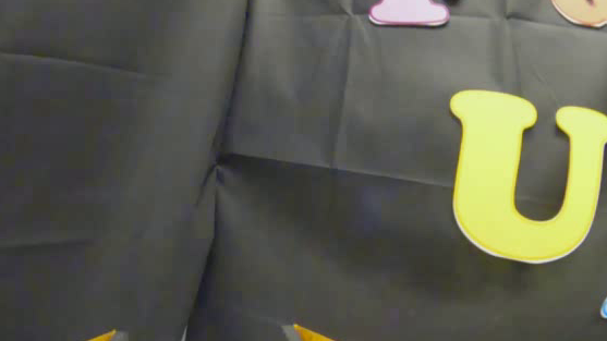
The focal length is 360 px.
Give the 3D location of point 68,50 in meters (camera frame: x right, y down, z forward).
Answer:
(-0.413, -0.262, 0.494)

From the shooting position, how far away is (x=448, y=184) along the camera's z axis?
2.105 ft

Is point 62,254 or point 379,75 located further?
point 379,75

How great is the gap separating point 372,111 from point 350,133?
7.1 centimetres

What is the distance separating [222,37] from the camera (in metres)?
0.790

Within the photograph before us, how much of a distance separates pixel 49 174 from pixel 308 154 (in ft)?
1.746

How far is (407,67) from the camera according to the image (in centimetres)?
69.5

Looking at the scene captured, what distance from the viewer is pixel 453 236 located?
62.7 centimetres

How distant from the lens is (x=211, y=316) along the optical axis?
837 mm

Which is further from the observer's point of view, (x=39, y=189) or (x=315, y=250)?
(x=315, y=250)

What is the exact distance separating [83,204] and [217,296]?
0.458 meters

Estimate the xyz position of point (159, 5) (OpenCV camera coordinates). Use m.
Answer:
(-0.291, -0.422, 0.643)

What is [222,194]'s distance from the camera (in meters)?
0.834

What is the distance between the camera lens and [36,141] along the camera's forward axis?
1.538ft

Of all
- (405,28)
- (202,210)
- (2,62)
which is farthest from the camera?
(202,210)

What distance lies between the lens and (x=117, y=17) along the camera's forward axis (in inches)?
22.29

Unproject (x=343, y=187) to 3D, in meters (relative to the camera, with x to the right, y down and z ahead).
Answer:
(0.086, 0.041, 0.728)

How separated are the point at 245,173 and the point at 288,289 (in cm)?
32.4

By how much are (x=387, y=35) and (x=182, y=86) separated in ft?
1.569

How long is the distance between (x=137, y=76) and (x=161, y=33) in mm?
133

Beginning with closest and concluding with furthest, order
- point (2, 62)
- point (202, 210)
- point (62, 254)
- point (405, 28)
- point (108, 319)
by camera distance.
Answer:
point (2, 62), point (62, 254), point (108, 319), point (405, 28), point (202, 210)

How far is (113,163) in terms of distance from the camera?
598mm
